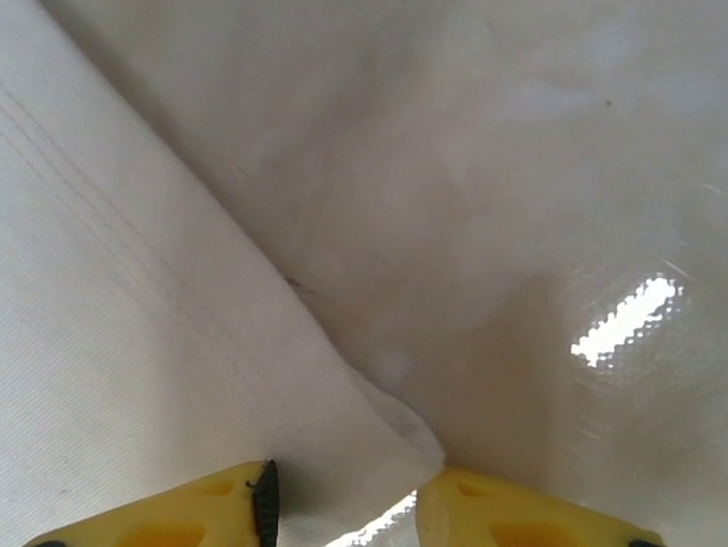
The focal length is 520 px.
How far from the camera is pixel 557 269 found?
79mm

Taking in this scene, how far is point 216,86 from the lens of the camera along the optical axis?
0.262 feet

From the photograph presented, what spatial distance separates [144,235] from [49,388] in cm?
3.8

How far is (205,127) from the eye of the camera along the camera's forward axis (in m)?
0.082

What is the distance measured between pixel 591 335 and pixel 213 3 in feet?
0.249

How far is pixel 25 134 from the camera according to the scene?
8.6 centimetres

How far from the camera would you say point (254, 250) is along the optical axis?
0.279 ft

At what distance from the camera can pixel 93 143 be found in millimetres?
84

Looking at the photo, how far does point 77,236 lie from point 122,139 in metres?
0.019

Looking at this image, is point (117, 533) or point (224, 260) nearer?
point (117, 533)

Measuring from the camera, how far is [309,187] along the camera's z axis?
0.081 m

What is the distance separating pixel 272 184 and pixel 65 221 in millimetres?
38

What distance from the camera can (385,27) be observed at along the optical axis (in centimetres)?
7.5

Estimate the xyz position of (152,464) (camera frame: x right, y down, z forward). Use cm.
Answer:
(-4.1, 3.7, 9.7)

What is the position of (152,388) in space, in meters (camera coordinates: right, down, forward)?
(-0.039, 0.021, 0.093)

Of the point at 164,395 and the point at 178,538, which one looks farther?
the point at 164,395

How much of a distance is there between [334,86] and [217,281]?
0.036 meters

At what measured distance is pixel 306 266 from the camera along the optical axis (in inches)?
3.32

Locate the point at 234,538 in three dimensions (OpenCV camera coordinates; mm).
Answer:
(-16, 33, 64)

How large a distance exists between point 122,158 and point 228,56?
0.024 meters
